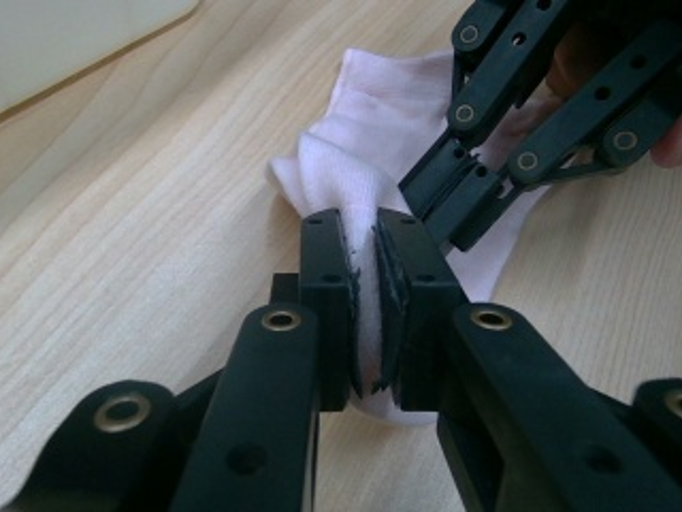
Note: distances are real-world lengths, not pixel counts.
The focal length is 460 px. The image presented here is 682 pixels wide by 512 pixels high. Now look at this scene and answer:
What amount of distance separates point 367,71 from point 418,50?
0.136 ft

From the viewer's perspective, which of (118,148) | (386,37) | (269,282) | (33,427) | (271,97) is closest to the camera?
(33,427)

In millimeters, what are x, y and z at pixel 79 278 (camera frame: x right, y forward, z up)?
(-80, 138, -7)

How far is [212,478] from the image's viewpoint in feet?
0.135

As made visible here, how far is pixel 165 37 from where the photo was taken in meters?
0.204

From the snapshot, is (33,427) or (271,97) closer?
(33,427)

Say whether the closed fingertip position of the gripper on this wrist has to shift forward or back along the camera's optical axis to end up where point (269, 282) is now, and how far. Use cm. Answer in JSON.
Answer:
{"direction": "forward", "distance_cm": 3.5}

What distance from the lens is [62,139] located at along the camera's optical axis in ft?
0.542

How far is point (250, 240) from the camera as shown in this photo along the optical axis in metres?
0.154

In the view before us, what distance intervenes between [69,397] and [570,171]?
14.9 centimetres

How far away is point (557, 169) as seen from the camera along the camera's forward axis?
0.129m

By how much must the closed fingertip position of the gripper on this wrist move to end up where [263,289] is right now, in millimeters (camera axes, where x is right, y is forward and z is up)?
(-30, 33, -8)

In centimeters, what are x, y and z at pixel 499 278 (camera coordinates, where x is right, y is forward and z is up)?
(5.4, 16.0, -0.8)

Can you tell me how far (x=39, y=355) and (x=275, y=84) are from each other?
137 millimetres

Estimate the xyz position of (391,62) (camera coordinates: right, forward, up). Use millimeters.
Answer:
(22, 201, 84)

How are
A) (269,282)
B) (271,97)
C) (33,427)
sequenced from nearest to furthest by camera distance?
1. (33,427)
2. (269,282)
3. (271,97)

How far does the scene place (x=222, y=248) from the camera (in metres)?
0.151

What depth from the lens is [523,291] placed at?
0.159 meters

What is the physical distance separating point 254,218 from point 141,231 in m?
0.037

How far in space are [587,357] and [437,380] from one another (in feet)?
0.323

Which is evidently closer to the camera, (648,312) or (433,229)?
(433,229)

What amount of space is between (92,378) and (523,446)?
0.116 m

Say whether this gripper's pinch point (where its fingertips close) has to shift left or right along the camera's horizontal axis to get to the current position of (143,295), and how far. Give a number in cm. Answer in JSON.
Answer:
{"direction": "left", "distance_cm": 6.6}

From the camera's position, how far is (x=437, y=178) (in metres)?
0.129

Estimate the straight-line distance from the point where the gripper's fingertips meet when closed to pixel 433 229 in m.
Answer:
0.026

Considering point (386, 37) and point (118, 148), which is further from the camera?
point (386, 37)

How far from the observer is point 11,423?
115 mm
